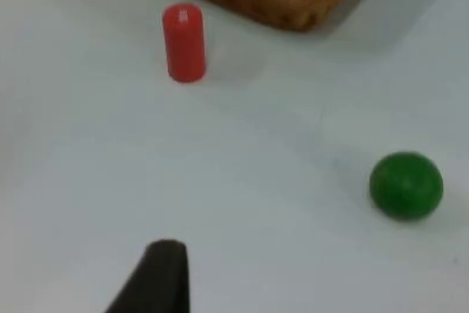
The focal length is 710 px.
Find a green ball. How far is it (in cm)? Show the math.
Position in the image: (404, 185)
Endpoints: (369, 186), (443, 186)
Apparent size = 443 − 369 = 74 px
Real size ≈ 4.4 cm
Depth = focal length × real size ÷ apparent size = 710 × 4.4 ÷ 74 = 42.2 cm
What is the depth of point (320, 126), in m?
0.514
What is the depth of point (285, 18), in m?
0.556
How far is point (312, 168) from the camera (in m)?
0.489
